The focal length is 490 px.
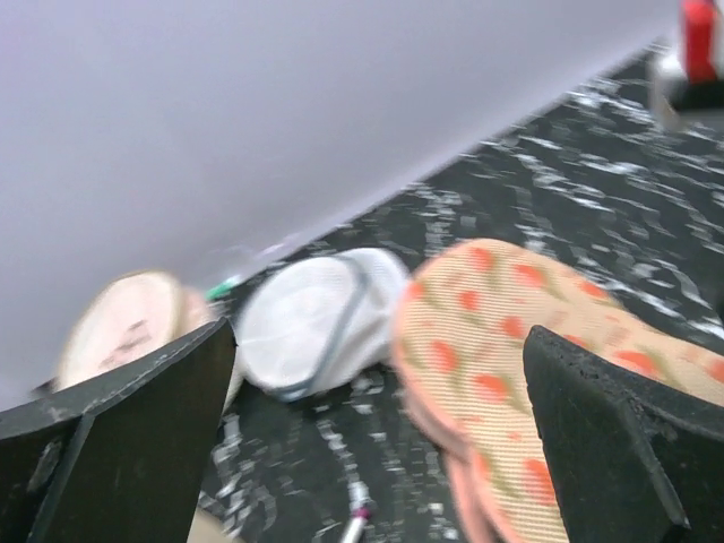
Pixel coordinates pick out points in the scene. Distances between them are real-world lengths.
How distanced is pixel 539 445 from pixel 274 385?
0.847 feet

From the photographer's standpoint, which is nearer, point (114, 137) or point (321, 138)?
point (114, 137)

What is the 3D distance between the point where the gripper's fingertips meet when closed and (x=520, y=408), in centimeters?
23.1

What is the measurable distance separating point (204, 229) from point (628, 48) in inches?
24.85

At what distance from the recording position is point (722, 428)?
6.8cm

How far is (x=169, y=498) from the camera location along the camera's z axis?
0.107m

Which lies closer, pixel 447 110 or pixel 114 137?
pixel 114 137

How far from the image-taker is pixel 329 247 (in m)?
0.647

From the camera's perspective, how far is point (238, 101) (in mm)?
573

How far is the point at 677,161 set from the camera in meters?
0.496

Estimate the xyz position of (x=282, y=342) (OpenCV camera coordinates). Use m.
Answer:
(-0.084, 0.075, 0.520)

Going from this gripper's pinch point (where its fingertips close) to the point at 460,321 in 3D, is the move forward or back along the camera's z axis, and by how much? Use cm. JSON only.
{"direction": "forward", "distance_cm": 26.0}

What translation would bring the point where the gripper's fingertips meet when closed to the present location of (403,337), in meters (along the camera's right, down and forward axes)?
(0.031, 0.036, 0.265)

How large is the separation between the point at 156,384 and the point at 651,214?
49.6cm

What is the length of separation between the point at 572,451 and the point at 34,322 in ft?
2.396

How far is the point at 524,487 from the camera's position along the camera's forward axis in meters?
0.306

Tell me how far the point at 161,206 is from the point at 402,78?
0.340 metres

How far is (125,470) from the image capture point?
0.294 feet

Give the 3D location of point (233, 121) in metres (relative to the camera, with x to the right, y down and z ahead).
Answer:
(-0.151, -0.177, 0.585)

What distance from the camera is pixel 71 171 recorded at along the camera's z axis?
22.23 inches

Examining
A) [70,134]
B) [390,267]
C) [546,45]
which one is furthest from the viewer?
[546,45]

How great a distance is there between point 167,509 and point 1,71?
21.80 inches

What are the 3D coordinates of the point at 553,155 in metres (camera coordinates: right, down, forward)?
(0.233, -0.141, 0.585)

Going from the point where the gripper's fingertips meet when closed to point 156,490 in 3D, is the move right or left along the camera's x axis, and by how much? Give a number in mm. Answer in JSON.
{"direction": "left", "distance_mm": 47}

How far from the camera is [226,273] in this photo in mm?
690

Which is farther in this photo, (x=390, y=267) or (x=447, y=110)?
(x=447, y=110)

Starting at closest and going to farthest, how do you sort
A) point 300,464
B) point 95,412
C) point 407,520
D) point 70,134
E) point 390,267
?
1. point 95,412
2. point 407,520
3. point 300,464
4. point 390,267
5. point 70,134
